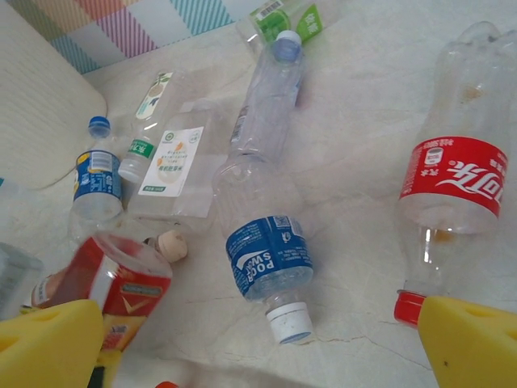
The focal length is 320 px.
> Laying a cloth over one half of the frame, right or left, which half leaves the Coca-Cola bottle at 452,186 covered?
right
> Passing an item from the spot of the blue-labelled bottle at 266,255 to the spot of the Coca-Cola bottle at 452,186, which image direction does it move: left or right?
right
> If paint floods the photo upward from the bottom, does the Coca-Cola bottle at 452,186 stay clear of it longer than the blue-labelled bottle at 266,255?
yes
> If this photo were flipped upside down, would the blue-labelled bottle at 266,255 appear above the Coca-Cola bottle at 452,186?
yes
